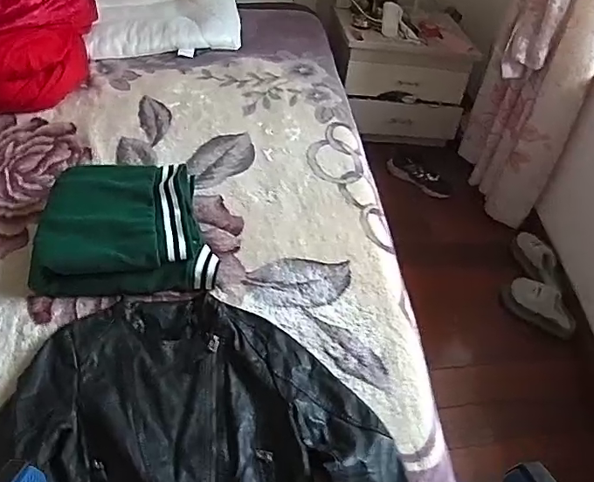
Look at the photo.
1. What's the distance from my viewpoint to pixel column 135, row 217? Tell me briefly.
3 feet.
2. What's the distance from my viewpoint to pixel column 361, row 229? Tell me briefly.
3 feet.
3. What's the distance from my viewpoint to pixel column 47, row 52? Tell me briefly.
4 feet.
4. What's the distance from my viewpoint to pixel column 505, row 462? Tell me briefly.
4 feet.
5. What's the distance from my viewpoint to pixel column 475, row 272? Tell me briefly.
5 feet.
